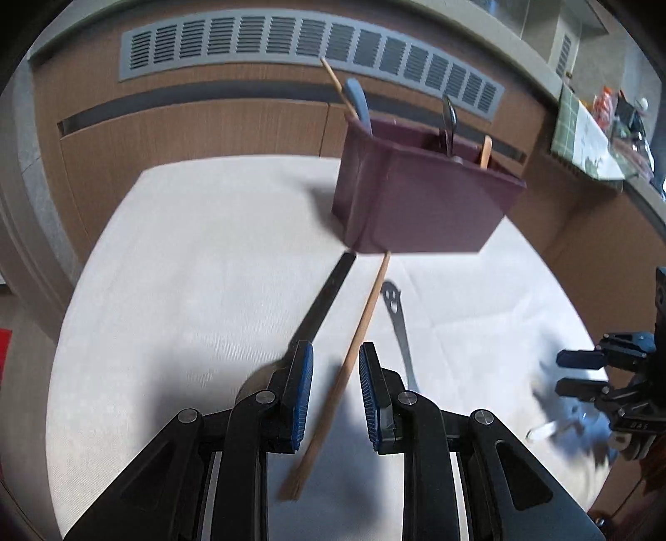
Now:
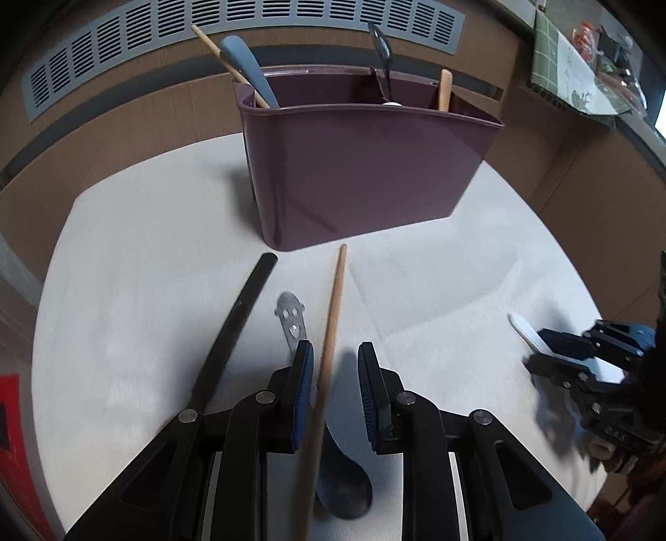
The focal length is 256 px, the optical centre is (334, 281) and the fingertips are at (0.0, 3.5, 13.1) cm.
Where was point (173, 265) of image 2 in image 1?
[263, 245]
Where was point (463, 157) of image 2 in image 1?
[492, 210]
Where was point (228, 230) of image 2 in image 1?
[313, 229]
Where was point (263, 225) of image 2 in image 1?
[348, 231]
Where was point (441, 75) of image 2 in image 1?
[484, 141]
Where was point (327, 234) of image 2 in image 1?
[379, 249]
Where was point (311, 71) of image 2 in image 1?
[397, 122]
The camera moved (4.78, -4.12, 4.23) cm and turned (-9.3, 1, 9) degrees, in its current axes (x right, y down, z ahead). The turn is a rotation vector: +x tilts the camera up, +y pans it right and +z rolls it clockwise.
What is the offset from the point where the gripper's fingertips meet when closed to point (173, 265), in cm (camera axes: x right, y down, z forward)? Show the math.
In image 1: (263, 245)
Lens distortion: too large to triangulate
Estimated depth ~ 16.1 cm
Right of the camera ~ -11.8 cm
Down from the camera ~ -1.2 cm
Offset = (right, down, depth) - fingertips = (-11.8, -1.2, 16.1) - (0.0, 3.5, 13.1) = (-11.8, -4.7, 3.0) cm
Is that point where the fingertips would close? no
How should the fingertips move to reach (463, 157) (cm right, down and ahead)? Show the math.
In image 1: (492, 210)
Lens distortion: too large to triangulate
Estimated depth ~ 15.4 cm
Right of the camera ~ 9.4 cm
Down from the camera ~ -9.0 cm
Offset = (right, down, depth) - fingertips = (9.4, -9.0, 15.4) - (0.0, 3.5, 13.1) = (9.4, -12.5, 2.3) cm
Is that point where the fingertips would close? no
